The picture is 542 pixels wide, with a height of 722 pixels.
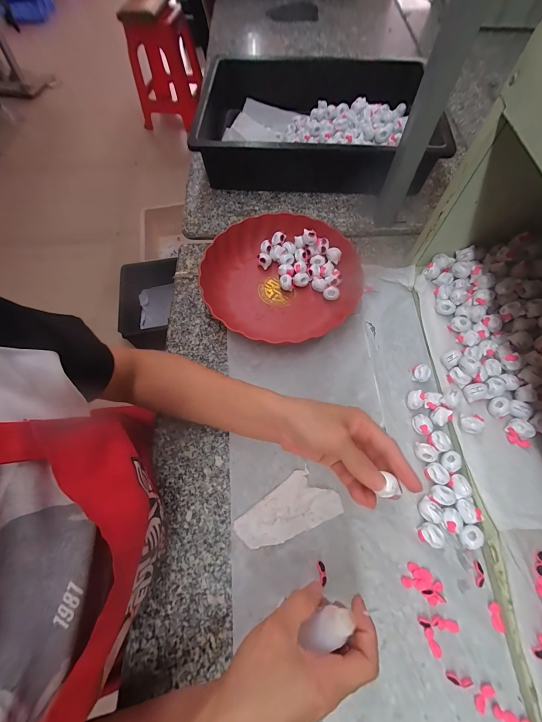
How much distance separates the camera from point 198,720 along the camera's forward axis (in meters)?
0.192

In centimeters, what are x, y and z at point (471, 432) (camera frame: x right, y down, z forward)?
(24.9, 8.9, 34.7)

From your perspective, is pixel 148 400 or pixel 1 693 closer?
pixel 1 693

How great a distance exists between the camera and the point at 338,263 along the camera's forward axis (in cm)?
46.9

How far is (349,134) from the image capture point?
53.5cm

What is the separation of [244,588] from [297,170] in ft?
2.138

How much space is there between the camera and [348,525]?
331 mm

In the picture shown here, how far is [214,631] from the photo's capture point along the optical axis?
295 millimetres

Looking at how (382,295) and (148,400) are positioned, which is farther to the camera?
(382,295)

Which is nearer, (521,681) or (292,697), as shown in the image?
(292,697)

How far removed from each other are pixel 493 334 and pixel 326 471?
30.9 cm

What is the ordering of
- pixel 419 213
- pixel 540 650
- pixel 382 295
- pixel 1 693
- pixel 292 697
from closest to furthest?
pixel 1 693, pixel 292 697, pixel 540 650, pixel 382 295, pixel 419 213

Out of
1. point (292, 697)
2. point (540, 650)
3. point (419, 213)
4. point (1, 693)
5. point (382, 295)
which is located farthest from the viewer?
point (419, 213)

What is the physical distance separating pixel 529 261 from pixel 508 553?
377 mm

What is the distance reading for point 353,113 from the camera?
555mm

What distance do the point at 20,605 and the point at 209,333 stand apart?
0.338m

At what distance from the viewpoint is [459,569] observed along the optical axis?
0.312m

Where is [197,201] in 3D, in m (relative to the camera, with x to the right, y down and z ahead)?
(-0.147, -0.320, 0.563)

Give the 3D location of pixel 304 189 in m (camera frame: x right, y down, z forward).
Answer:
(0.067, -0.343, 0.559)

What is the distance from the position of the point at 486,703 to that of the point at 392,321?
16.89 inches

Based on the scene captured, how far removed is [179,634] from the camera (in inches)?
11.60

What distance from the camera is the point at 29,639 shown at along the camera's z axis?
0.162 meters

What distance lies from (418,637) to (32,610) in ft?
1.133
